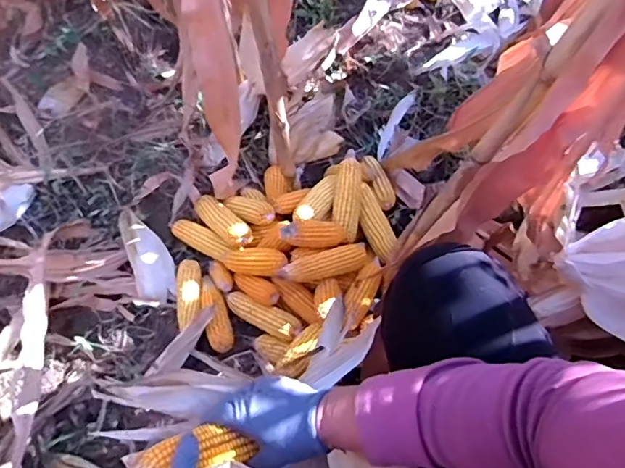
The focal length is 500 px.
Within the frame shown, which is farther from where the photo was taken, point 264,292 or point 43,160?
point 43,160

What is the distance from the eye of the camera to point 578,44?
1.351ft

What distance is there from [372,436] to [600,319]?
367mm

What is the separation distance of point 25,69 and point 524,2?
141.1 centimetres

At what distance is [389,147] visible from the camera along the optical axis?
3.753ft

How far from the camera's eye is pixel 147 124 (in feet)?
4.12

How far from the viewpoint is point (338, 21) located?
1.33 metres

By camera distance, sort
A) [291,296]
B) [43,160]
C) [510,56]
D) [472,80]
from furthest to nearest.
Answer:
[43,160] > [472,80] > [291,296] > [510,56]

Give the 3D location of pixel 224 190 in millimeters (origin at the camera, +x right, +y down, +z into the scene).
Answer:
(-173, -86, 991)

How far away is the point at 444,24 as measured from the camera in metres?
1.34

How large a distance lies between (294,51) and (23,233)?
804 millimetres

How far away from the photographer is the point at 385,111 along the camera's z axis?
1.17 metres

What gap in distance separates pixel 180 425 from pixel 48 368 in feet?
2.11

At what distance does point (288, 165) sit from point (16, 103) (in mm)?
897

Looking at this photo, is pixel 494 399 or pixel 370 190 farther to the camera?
pixel 370 190

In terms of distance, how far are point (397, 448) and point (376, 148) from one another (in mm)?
815

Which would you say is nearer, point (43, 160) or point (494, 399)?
point (494, 399)

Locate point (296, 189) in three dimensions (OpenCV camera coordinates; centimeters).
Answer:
(-3.3, -9.3, 105.1)

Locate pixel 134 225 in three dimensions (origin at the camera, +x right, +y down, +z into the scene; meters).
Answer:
(-0.369, -0.017, 1.044)

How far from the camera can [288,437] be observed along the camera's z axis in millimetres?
506

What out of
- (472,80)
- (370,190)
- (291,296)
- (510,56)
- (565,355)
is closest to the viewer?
(510,56)

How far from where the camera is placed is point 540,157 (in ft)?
1.59

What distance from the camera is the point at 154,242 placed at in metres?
1.04
